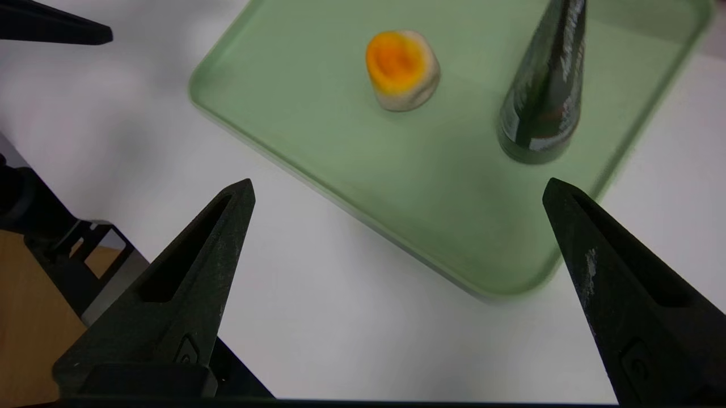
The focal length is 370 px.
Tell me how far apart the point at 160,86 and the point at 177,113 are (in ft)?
0.171

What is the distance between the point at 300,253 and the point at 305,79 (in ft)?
0.532

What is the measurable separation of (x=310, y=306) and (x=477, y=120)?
0.188m

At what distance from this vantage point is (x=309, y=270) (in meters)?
0.284

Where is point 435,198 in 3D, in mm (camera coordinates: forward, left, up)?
(269, -50, 6)

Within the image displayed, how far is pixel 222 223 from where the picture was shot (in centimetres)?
9.4

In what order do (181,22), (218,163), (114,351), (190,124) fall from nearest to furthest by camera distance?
(114,351) < (218,163) < (190,124) < (181,22)

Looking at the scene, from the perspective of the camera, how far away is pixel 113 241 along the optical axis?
19.90 inches

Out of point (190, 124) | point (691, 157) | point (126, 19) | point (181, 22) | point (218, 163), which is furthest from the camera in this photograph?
point (126, 19)

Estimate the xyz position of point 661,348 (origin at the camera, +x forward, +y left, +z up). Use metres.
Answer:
(0.066, -0.054, -0.026)

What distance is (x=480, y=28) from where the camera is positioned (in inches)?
11.88

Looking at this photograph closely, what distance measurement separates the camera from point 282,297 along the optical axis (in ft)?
0.931

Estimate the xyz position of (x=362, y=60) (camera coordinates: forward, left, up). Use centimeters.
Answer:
(32.7, 0.3, 13.0)

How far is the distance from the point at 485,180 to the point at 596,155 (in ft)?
0.239

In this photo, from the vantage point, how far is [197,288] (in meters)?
0.079

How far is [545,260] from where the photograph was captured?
23.5 centimetres

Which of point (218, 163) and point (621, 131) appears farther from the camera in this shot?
point (218, 163)

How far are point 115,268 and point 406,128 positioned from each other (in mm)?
426

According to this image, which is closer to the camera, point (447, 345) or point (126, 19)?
point (447, 345)

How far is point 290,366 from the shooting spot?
0.265 metres

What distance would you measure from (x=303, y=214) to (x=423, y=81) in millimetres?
139

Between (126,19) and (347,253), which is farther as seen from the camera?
(126,19)

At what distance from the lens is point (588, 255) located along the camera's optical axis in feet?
0.302
